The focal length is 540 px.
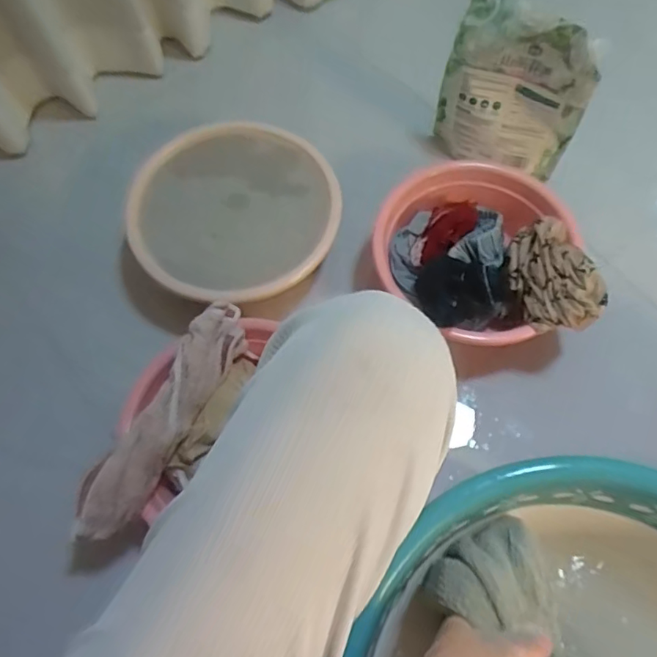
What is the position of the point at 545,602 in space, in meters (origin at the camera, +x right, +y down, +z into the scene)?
(0.162, 0.204, 0.402)

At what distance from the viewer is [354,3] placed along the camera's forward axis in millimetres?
1257

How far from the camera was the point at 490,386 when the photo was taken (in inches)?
33.65

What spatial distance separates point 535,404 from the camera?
86.7 centimetres

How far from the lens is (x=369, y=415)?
303mm

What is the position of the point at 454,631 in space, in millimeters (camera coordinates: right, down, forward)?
(85, 203, 362)

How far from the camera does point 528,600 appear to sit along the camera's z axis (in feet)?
1.30

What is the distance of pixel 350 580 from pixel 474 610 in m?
0.11

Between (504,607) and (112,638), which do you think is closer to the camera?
(112,638)

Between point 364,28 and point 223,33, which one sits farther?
point 364,28

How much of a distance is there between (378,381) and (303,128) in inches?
48.46

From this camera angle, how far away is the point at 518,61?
0.82 meters

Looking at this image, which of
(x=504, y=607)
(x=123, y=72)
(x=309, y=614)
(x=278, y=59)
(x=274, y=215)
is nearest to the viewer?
(x=309, y=614)

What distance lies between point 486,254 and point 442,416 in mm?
528

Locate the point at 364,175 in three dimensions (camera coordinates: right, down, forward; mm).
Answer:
(103, -435, 1538)

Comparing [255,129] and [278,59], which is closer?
[255,129]

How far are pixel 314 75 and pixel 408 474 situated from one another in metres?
1.24

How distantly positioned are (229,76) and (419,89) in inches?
20.41

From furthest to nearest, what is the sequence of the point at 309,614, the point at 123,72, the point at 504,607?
1. the point at 123,72
2. the point at 504,607
3. the point at 309,614

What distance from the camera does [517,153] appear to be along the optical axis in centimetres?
93.7

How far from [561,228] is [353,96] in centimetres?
80.1

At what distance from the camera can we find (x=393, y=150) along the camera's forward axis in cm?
151.7

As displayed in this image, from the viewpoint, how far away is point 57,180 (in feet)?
3.67
